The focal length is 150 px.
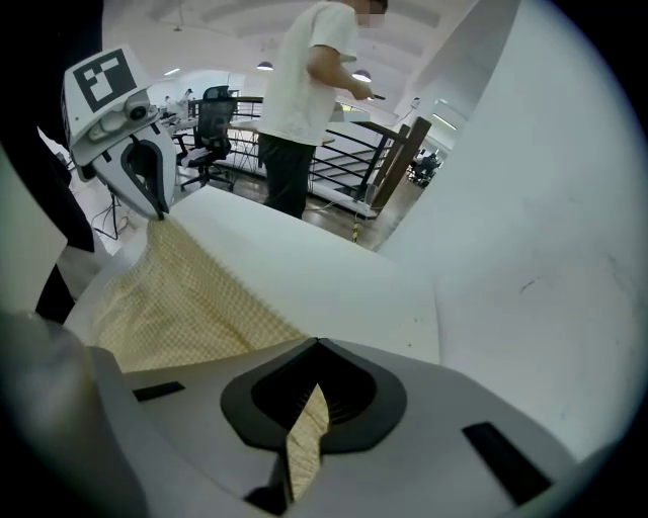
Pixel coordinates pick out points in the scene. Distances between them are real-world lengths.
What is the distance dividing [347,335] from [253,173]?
7.000ft

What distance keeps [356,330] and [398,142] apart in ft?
6.115

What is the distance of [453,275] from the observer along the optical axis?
0.263 m

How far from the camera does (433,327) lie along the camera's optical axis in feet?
0.779

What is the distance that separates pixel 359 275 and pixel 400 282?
9.0 centimetres

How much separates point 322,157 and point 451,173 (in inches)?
72.95

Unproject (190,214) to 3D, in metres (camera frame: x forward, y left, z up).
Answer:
(0.246, 0.270, 0.096)

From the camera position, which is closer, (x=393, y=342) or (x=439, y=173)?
(x=393, y=342)

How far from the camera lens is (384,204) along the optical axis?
6.096ft

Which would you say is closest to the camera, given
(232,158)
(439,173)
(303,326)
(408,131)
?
(303,326)

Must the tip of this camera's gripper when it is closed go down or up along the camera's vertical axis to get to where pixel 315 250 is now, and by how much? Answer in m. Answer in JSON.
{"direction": "up", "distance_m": 0.074}

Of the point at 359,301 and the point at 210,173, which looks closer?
the point at 359,301

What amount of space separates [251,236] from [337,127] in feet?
6.209

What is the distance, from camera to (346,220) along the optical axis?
1797 mm

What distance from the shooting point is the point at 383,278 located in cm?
27.6

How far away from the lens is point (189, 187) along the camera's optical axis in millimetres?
1264

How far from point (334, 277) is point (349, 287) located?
0.098 ft

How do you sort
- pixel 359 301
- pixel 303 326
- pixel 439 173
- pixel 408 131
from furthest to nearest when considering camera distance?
pixel 408 131
pixel 439 173
pixel 359 301
pixel 303 326

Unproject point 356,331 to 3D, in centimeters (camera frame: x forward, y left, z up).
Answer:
(20.3, -4.7, -9.8)

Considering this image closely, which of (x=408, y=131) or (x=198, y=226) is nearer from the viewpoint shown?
(x=198, y=226)

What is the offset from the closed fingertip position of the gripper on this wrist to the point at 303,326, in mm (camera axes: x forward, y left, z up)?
(83, 20, -31)

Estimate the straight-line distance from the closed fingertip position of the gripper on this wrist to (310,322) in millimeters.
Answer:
94

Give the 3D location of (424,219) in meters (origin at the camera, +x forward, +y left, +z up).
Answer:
(0.461, -0.346, 0.149)

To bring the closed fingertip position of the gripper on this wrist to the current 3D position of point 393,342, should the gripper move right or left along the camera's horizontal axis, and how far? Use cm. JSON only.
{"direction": "right", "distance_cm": 11.2}

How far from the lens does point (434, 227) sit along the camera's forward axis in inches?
15.29

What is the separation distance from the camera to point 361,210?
189.3 centimetres

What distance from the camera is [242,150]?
1548mm
